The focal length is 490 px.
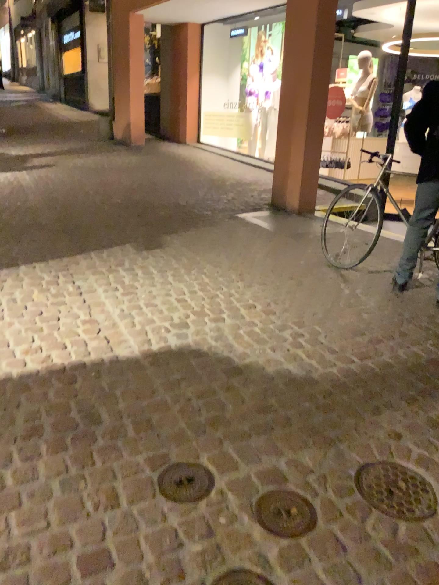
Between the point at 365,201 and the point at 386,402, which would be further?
the point at 365,201

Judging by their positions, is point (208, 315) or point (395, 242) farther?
point (395, 242)

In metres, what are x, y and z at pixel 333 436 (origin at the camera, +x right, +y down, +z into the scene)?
(0.48, 0.62, 2.02)

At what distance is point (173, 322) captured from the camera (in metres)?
2.90

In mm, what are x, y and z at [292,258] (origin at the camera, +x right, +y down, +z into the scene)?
(623, -235, 4094)

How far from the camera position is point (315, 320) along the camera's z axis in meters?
3.04

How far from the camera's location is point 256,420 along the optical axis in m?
2.08

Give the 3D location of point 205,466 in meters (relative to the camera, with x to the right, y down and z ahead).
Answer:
(-0.05, 0.67, 1.81)

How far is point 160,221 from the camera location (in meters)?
4.90

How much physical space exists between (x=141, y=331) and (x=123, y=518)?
1.30 m

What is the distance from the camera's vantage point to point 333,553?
1492 millimetres

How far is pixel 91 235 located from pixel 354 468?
10.4 feet

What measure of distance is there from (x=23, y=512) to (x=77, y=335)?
120 cm

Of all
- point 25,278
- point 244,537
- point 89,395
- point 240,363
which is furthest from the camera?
point 25,278

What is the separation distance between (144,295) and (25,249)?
129cm

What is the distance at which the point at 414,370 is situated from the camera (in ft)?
8.40

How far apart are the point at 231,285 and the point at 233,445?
5.52ft

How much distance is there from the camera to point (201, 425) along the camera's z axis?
2027mm

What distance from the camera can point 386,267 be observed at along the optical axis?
3.81m

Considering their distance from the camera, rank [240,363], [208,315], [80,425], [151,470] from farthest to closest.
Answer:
[208,315] → [240,363] → [80,425] → [151,470]

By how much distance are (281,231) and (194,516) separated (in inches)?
142

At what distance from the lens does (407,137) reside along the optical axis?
319 centimetres

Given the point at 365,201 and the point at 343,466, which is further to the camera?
the point at 365,201
